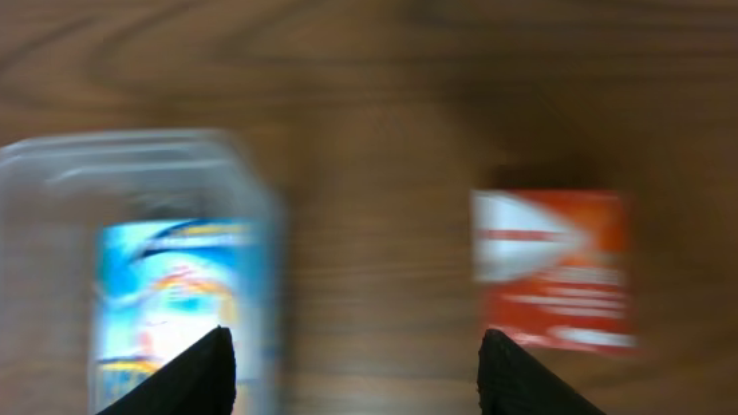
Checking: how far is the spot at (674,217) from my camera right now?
26.2 cm.
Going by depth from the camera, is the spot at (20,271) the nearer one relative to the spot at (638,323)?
Nope.
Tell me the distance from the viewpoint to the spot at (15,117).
32.0 cm.
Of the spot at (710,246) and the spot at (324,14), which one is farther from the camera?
The spot at (324,14).
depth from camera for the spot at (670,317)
25.7 cm.
